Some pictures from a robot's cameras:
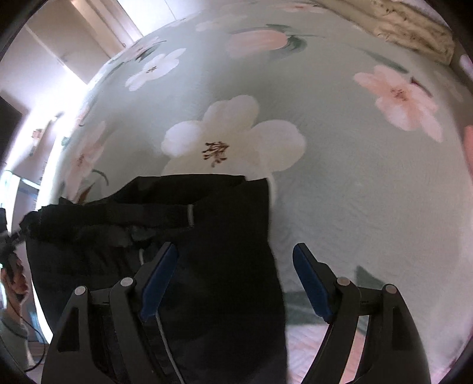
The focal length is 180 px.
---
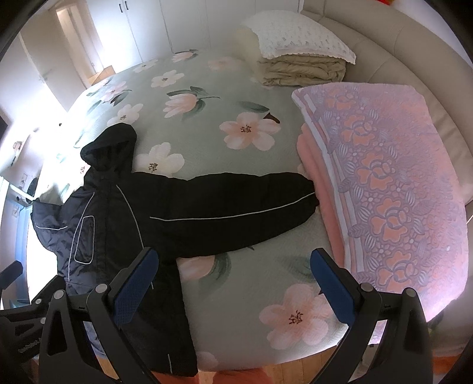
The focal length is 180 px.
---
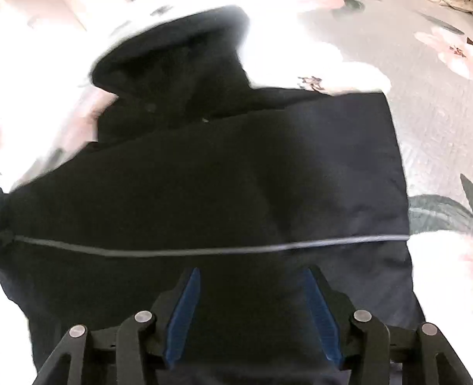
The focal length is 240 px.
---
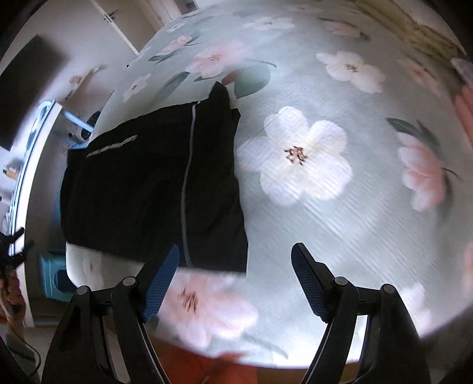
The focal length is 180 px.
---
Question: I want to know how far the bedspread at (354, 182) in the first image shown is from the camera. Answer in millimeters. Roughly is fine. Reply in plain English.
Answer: The distance from the camera to the bedspread at (354, 182) in the first image shown is 178 mm.

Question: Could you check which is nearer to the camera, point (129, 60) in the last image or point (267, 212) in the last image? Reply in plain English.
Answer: Weighing point (129, 60) in the last image against point (267, 212) in the last image for camera distance, the nearer is point (267, 212) in the last image.

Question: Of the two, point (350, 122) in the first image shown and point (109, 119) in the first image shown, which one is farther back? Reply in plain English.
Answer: Out of point (350, 122) in the first image shown and point (109, 119) in the first image shown, the one further from the camera is point (109, 119) in the first image shown.

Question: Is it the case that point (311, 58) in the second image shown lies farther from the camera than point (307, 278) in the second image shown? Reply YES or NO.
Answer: YES

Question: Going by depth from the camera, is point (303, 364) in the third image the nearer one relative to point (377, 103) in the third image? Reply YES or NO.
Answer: YES

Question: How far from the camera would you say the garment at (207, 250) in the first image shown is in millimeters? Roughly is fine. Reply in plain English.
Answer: The garment at (207, 250) in the first image shown appears at a camera distance of 175 mm.

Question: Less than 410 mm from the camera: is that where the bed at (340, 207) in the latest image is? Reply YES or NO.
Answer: YES

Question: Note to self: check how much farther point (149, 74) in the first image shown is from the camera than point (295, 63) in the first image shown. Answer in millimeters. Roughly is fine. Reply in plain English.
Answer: Subtracting the depth of point (295, 63) in the first image shown from that of point (149, 74) in the first image shown gives 122 mm.

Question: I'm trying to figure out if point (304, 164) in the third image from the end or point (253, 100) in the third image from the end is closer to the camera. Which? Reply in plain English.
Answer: Out of point (304, 164) in the third image from the end and point (253, 100) in the third image from the end, closest to the camera is point (304, 164) in the third image from the end.

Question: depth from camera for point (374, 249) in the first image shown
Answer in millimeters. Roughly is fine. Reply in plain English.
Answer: The distance between the lens and point (374, 249) in the first image shown is 151 mm.

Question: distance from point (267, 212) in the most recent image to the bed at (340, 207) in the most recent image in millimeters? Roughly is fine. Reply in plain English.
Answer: A string stretched from point (267, 212) in the most recent image to the bed at (340, 207) in the most recent image would measure 114 mm.

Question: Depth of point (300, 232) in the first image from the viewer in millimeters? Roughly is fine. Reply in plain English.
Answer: The estimated depth of point (300, 232) in the first image from the camera is 179 mm.

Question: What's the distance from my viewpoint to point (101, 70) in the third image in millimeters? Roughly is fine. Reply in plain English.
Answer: The picture puts point (101, 70) in the third image at a depth of 335 mm.

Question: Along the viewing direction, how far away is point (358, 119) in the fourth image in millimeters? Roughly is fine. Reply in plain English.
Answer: From the lens, point (358, 119) in the fourth image is about 275 mm away.

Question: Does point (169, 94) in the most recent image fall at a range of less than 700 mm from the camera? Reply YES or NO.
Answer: YES

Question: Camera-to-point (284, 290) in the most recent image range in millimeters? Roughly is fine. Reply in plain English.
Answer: Point (284, 290) in the most recent image sits 222 mm from the camera.

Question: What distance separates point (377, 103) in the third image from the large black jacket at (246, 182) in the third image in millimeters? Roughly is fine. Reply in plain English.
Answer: The distance of point (377, 103) in the third image from the large black jacket at (246, 182) in the third image is about 158 mm.

